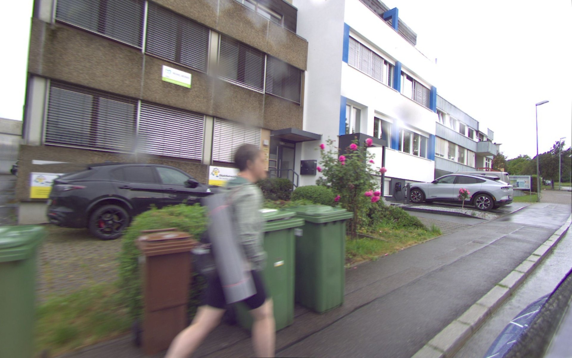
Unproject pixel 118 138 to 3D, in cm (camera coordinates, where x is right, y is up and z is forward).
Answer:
(-513, 111, 927)

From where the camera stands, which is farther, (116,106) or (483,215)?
(483,215)

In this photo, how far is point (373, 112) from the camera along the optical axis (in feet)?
48.6

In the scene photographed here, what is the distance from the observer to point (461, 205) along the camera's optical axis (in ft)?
46.9

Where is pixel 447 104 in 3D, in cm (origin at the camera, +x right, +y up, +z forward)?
(1714, 707, 3071)

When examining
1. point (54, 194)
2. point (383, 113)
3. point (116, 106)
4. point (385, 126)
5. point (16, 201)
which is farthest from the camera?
point (385, 126)

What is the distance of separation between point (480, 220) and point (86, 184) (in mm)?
11409

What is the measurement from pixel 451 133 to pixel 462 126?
15.7 ft

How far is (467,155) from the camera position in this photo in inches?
1391

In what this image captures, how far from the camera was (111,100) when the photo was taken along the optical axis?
30.0 ft

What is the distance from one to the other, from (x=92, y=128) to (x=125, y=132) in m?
0.89

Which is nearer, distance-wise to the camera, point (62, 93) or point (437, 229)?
point (437, 229)

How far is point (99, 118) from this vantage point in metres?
8.95

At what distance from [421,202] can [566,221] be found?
18.0 ft

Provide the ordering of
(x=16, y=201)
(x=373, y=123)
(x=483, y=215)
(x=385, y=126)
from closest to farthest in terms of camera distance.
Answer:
(x=16, y=201)
(x=483, y=215)
(x=373, y=123)
(x=385, y=126)

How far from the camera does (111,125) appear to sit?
913 cm

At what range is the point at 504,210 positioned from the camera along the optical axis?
1315 centimetres

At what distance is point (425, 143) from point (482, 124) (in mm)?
24760

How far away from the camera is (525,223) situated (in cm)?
949

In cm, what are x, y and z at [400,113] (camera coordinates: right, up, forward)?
(671, 335, 1671)

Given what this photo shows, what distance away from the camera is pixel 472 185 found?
1350 cm

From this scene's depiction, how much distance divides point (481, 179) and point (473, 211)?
2.93 metres
